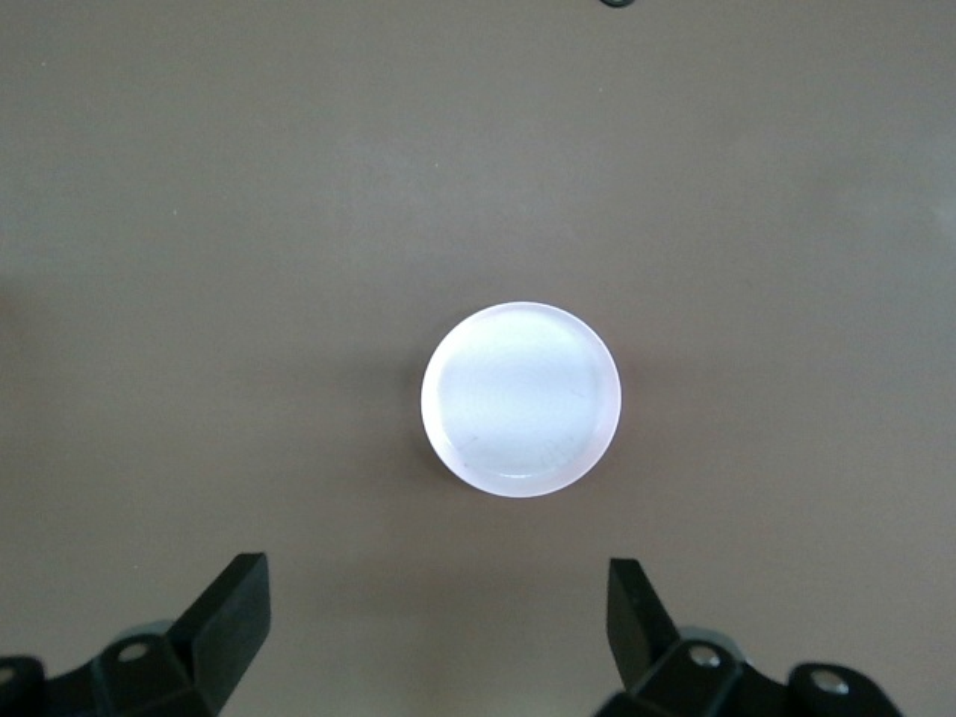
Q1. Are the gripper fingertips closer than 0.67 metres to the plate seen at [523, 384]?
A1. yes

